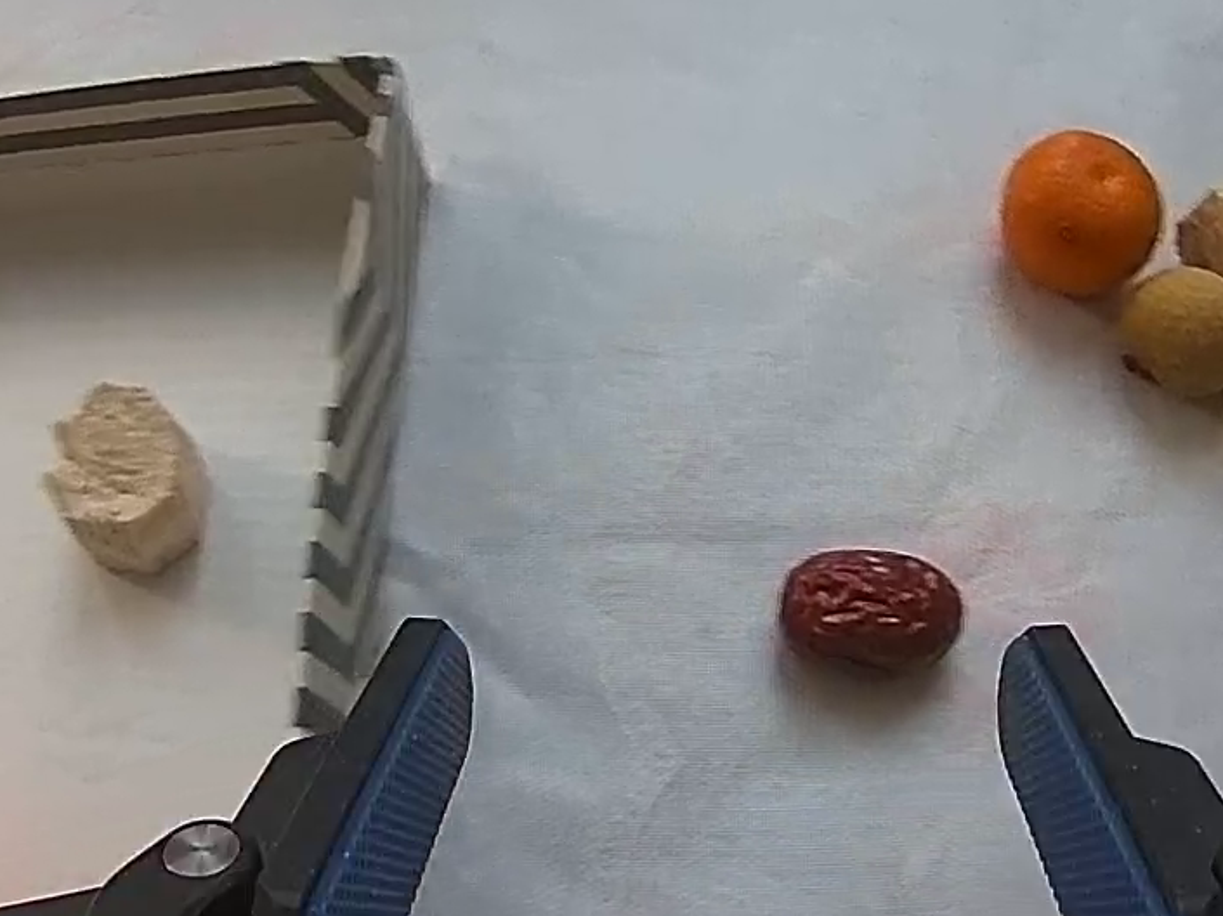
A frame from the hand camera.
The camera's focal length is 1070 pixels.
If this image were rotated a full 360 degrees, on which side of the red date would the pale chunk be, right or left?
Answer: left
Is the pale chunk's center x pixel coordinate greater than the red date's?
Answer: no
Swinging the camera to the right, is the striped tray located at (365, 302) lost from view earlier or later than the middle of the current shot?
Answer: earlier
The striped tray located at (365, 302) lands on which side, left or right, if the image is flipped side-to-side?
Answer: right
